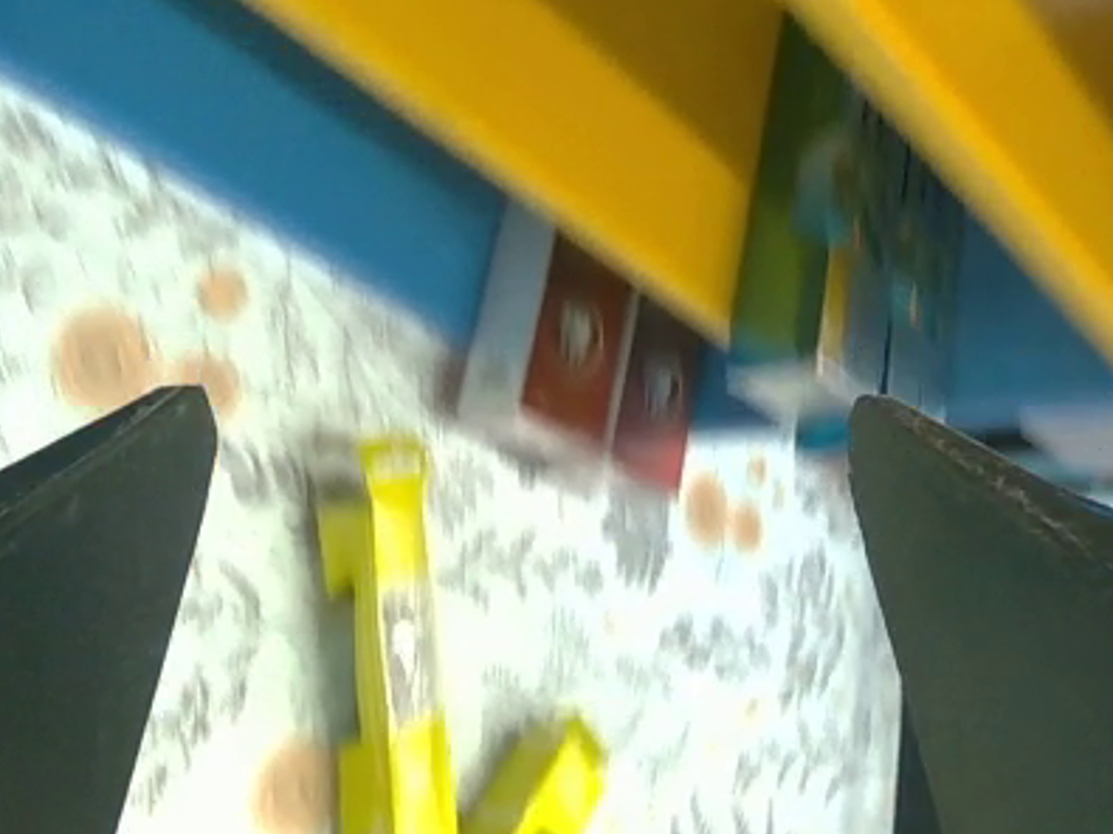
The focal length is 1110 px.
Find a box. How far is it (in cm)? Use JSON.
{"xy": [553, 325], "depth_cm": 49.3}
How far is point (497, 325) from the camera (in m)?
0.498
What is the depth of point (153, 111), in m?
0.417
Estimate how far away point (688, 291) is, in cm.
41.5
